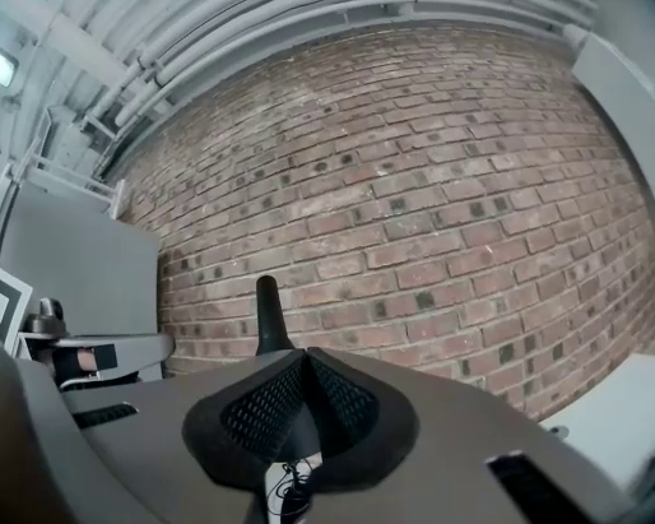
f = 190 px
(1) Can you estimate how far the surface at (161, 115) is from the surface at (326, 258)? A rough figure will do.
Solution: 1627 millimetres
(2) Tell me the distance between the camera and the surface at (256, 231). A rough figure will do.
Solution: 533 millimetres
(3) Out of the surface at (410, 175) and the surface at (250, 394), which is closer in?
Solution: the surface at (250, 394)
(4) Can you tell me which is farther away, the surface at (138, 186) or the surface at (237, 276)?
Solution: the surface at (138, 186)
